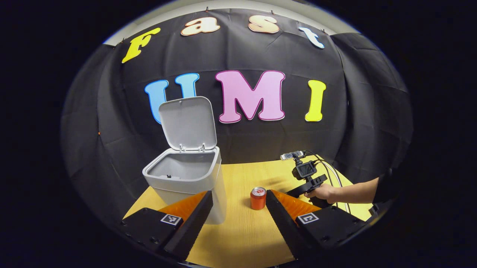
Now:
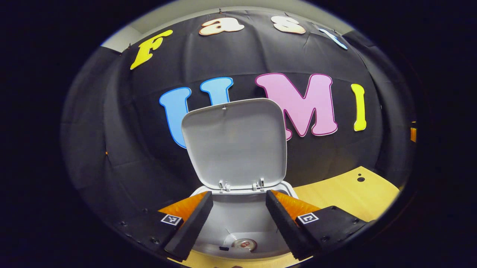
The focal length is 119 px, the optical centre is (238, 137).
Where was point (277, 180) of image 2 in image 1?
[212, 146]
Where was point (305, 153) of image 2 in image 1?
[253, 133]
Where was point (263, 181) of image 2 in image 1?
[204, 145]
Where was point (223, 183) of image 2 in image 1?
[181, 146]
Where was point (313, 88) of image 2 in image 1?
[264, 82]
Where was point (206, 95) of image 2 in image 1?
[179, 86]
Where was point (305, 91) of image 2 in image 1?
[255, 84]
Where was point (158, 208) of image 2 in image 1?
[141, 179]
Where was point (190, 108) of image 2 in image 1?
[166, 96]
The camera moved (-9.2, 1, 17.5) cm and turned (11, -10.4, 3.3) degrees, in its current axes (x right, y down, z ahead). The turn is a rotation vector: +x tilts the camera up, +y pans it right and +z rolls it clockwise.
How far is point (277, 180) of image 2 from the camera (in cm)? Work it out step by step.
In image 1: (212, 146)
Lens distortion: too large to triangulate
Estimated depth ≈ 22.2 cm
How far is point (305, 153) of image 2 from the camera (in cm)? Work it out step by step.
In image 1: (253, 133)
Lens distortion: too large to triangulate
Estimated depth ≈ 46.4 cm
